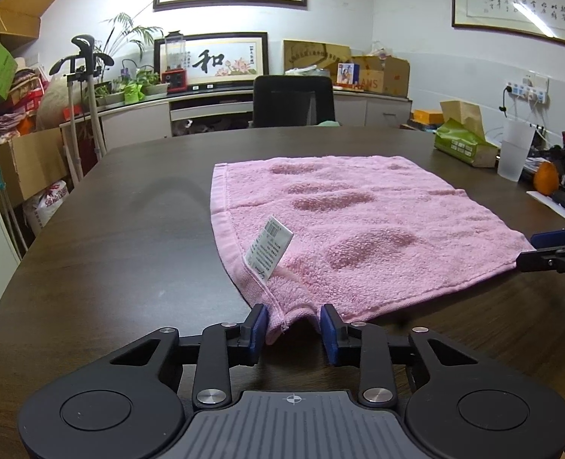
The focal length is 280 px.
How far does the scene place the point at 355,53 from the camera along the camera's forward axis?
6.655ft

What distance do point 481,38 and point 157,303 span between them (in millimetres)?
1902

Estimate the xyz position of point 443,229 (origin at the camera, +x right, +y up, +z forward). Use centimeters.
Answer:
(16.1, 0.2, 25.0)

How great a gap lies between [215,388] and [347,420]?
3.4cm

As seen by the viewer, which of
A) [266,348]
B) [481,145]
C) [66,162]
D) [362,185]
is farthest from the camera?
[66,162]

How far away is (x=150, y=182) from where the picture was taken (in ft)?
1.217

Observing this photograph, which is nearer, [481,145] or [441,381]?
[441,381]

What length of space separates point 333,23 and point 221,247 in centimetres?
242.7

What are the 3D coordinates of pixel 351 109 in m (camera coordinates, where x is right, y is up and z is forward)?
(0.438, 0.789, 1.693)

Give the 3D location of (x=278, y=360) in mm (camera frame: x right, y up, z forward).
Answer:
(-3, -70, 140)

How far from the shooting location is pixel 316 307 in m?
0.162

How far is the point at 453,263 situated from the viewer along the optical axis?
203 mm

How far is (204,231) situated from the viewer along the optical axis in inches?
10.00

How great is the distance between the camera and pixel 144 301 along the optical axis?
0.174 m

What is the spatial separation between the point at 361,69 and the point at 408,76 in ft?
1.213

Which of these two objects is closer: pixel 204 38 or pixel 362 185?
pixel 362 185

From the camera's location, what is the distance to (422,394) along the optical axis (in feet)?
0.179

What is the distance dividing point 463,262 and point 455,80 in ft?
5.785

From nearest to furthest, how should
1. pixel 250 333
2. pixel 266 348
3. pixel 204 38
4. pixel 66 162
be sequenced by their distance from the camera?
pixel 250 333 < pixel 266 348 < pixel 66 162 < pixel 204 38

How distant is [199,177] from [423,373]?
1.204ft

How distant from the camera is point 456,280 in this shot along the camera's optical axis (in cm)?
18.5

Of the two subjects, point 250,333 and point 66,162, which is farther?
point 66,162

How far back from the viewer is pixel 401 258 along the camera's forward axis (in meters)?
0.209
